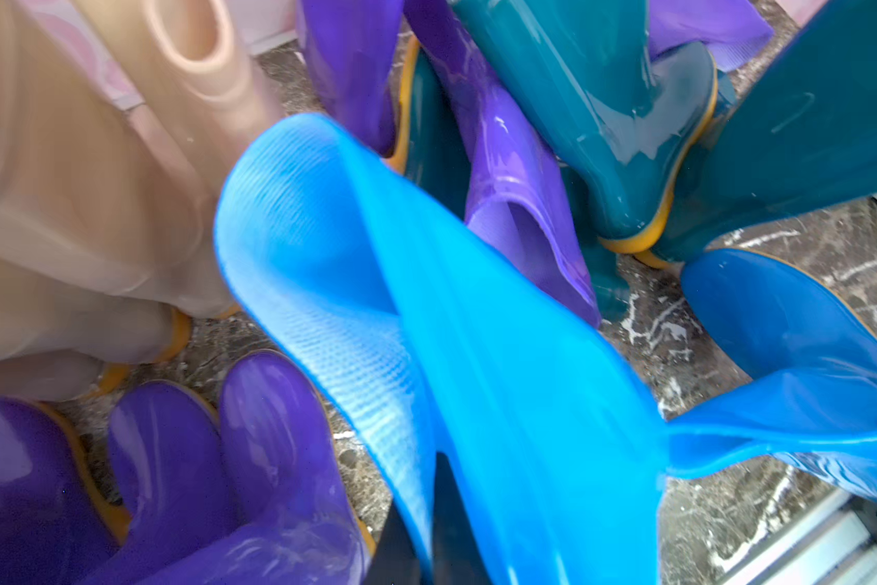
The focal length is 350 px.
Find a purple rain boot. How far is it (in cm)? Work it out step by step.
Position in the image: (164, 447)
Endpoints: (116, 481), (235, 501)
Size in pixels = sqrt((235 - 116)^2 + (501 - 481)^2) = 121 px
Real size ≈ 9.4 cm
Depth = focal length * real size / size in pixels = 350 * 9.4 / 121 = 27.2 cm
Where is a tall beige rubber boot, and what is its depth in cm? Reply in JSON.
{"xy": [57, 194], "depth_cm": 14.6}
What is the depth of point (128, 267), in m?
0.201
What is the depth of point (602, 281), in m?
0.357
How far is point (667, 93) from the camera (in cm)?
34.4
